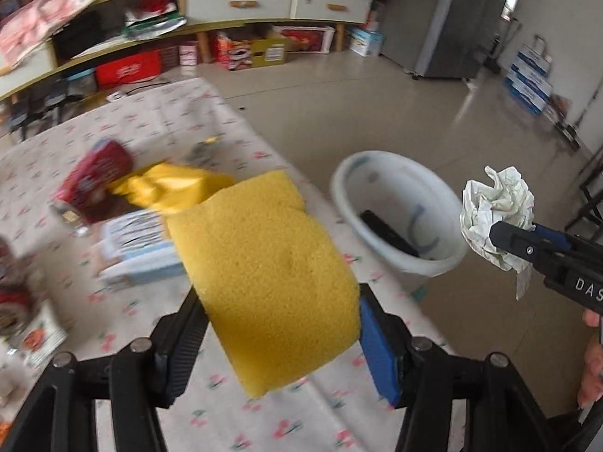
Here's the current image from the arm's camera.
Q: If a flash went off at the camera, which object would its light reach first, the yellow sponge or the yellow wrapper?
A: the yellow sponge
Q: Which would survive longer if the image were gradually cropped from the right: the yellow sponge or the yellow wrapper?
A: the yellow wrapper
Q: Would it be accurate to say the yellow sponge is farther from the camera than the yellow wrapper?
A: no
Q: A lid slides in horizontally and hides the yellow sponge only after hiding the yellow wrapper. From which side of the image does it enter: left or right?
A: left
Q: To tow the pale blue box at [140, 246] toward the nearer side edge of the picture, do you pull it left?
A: yes
